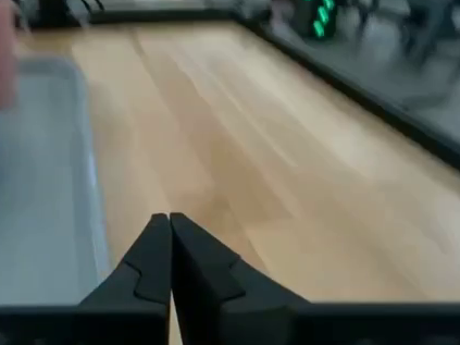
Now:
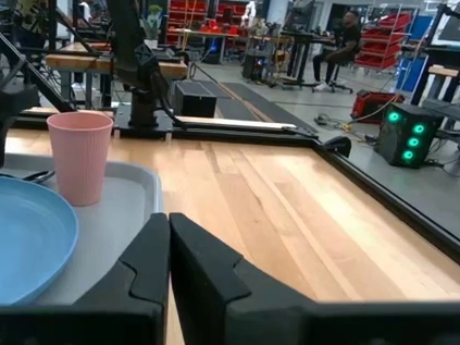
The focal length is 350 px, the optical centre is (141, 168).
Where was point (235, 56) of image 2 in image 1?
out of view
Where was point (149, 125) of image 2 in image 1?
[60, 11]
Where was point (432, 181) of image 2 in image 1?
[341, 51]
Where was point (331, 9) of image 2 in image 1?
out of view
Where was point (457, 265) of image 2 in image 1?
[373, 117]
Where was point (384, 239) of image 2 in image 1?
[312, 103]
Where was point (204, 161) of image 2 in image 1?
[127, 45]
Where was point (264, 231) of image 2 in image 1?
[200, 110]
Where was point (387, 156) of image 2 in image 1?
[300, 29]
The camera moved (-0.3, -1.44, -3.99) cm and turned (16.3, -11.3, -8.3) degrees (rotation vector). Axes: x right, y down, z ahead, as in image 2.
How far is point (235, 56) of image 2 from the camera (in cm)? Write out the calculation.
Match in image 1: out of view, so can't triangulate
Depth ≈ 551.1 cm
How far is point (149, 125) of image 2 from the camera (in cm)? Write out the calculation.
Match in image 1: (60, 11)
Lens distortion: small
With the camera's turn undone = (60, 11) rotated by (-16.3, 11.3, 8.3) degrees = (148, 117)
Disparity in y = 117 − 125 = -8 px, too small to triangulate
Depth ≈ 76.5 cm
